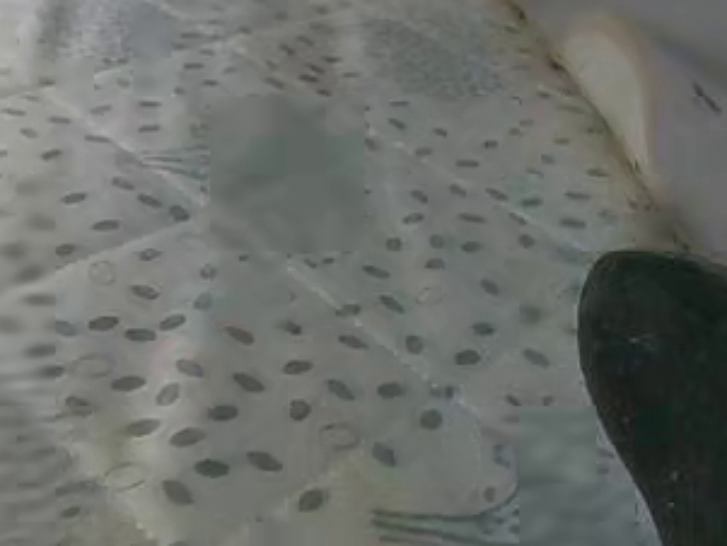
The spot at pixel (x=49, y=469) appears at a camera distance of 227 mm.
The spot at pixel (x=624, y=378) is at a depth of 100 mm.
The extra depth of the spot at pixel (x=201, y=6) over the spot at pixel (x=399, y=404) is 189 mm.
Along the camera's viewing axis, the spot at pixel (x=39, y=310) is 270 mm out.
The straight-line distance between the spot at pixel (x=399, y=404) and the spot at pixel (x=39, y=129) is 172 mm.
The range from the camera to the spot at pixel (x=201, y=211) is 324 mm.
The direct distance between the spot at pixel (x=49, y=469) and the spot at pixel (x=201, y=211) works out to 120 mm.
